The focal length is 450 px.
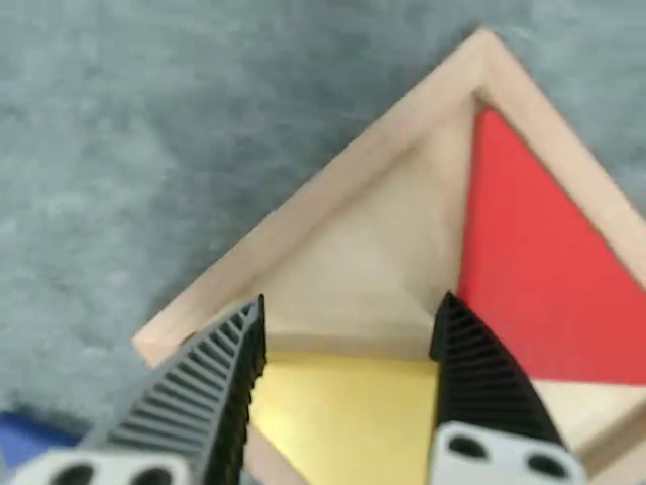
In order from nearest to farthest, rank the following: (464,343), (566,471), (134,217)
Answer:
(566,471), (464,343), (134,217)

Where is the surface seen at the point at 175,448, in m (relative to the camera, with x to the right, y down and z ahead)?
(-0.025, 0.035, 0.078)

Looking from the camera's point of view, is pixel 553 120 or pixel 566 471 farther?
pixel 553 120

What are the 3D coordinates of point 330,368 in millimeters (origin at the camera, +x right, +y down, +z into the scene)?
(3, 34, 123)

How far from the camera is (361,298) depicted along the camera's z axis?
0.128 metres

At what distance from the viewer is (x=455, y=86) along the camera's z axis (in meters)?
0.112

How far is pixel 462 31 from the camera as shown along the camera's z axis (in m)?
0.118

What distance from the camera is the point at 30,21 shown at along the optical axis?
12.3 centimetres

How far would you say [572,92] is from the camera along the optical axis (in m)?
0.119

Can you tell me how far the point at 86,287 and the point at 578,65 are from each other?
147 mm

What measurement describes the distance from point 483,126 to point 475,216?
0.074 feet

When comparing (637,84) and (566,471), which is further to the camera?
(637,84)

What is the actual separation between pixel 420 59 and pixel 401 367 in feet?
0.266

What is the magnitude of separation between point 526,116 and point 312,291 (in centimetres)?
7.1

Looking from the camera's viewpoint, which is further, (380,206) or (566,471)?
(380,206)

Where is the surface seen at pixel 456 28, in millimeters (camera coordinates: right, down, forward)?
(35, -55, 118)

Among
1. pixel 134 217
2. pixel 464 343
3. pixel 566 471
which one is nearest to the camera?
pixel 566 471

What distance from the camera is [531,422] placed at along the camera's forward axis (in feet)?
0.270

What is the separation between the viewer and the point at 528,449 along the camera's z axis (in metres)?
0.073

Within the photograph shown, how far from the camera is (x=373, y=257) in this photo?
12.6cm

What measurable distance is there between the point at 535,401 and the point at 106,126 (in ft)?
0.404

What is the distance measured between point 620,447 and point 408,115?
0.111 meters

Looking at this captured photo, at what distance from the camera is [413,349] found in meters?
0.129
